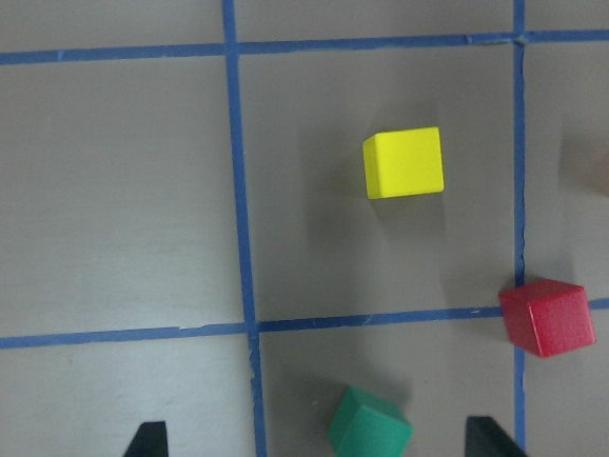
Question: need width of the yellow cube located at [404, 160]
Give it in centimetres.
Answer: 6.2 centimeters

